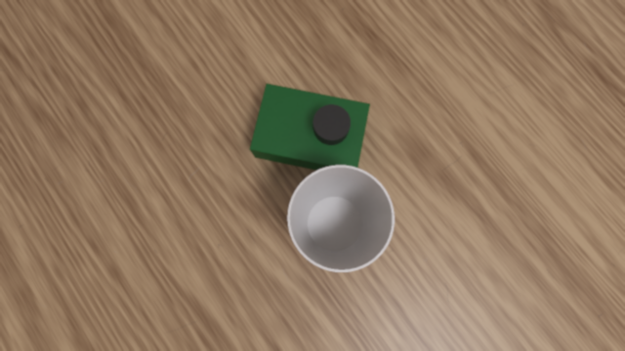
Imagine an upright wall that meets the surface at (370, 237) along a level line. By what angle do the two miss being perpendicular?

approx. 79 deg

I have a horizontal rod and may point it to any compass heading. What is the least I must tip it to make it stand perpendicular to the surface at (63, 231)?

approx. 90 deg

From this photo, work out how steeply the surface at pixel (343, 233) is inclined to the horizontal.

approx. 0 deg

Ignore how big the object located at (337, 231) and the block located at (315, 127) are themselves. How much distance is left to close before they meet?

approx. 1.2 centimeters

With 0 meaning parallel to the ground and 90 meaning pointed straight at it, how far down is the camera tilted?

approx. 79 deg

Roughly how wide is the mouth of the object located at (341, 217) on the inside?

approx. 6.1 centimeters

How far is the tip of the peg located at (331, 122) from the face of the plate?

approx. 1.3 centimeters

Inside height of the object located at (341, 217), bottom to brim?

approx. 6.8 centimeters

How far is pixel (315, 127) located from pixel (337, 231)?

approx. 8.2 centimeters

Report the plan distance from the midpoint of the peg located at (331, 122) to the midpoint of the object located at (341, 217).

approx. 7.1 centimeters

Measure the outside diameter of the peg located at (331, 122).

approx. 2.7 centimeters

